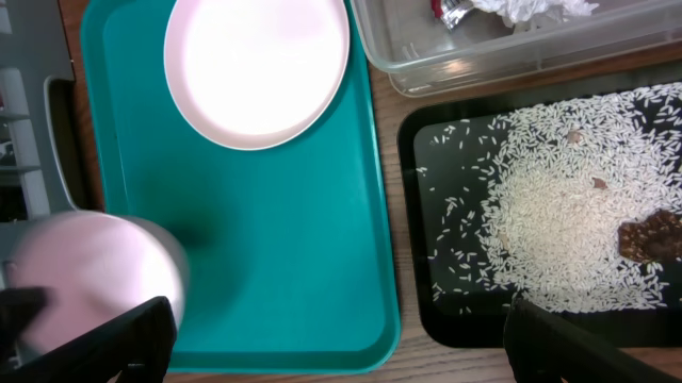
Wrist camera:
[request] How far sideways must you move the gripper to be aligned with the black tray seen at <631, 328>?
[reply] Best guess: 0.225 m right.
[request] What depth does the camera see the black tray seen at <631, 328> at?
[reply] Close to 0.264 m.
[request] What advance is still needed to bring the fingertips level with the teal tray seen at <273, 212>?
[reply] About 0.228 m, forward only.
[request] What vertical offset, in the gripper frame, lies between the black tray seen at <631, 328> and the gripper's approach axis?
[reply] Just 0.135 m down.
[request] Is the teal tray seen at <273, 212> leftward or rightward of the gripper?
[reply] Going by the photo, left.
